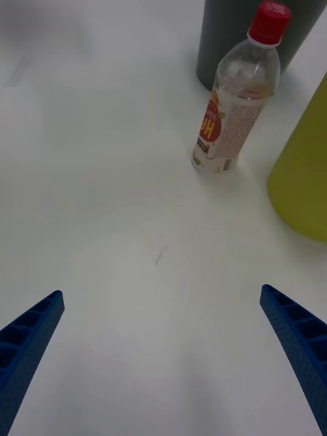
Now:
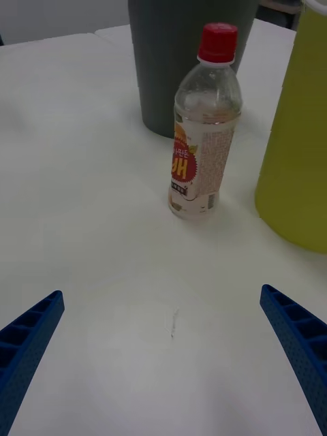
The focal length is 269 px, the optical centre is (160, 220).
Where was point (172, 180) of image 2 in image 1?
[199, 137]
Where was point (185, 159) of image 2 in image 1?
[213, 122]
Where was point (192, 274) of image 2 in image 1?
[190, 219]
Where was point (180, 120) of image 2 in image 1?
[217, 87]
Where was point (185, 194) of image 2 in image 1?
[206, 152]
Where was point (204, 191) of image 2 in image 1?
[222, 154]
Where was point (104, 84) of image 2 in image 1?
[171, 19]
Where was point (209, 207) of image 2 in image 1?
[224, 169]
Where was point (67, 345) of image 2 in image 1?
[81, 240]
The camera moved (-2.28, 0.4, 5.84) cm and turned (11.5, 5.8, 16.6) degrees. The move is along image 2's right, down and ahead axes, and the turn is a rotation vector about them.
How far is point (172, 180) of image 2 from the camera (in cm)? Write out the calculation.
Match in image 1: (199, 137)
Lens distortion: small
Corrected for the turn = (199, 137) rotated by (-11.5, -5.8, -16.6) degrees = (154, 190)
Shift in x = 154 - 172 = -18 px
Pixels from centre = 154 - 160 = -6 px
Depth = (focal length * move right - pixels from centre * move ahead) / shift = (269 * (-2.28) - (-6) * 5.84) / (-18) = (-613.32 - (-35.04)) / (-18) = -578.28 / (-18) = 32.1 cm
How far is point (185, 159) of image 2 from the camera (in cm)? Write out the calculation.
Match in image 1: (213, 122)
Lens distortion: small
Corrected for the turn = (213, 122) rotated by (-11.5, -5.8, -16.6) degrees = (163, 173)
Shift in x = 163 - 185 = -22 px
Pixels from centre = 163 - 160 = 3 px
Depth = (focal length * move right - pixels from centre * move ahead) / shift = (269 * (-2.28) - 3 * 5.84) / (-22) = (-613.32 - 17.52) / (-22) = -630.84 / (-22) = 28.7 cm
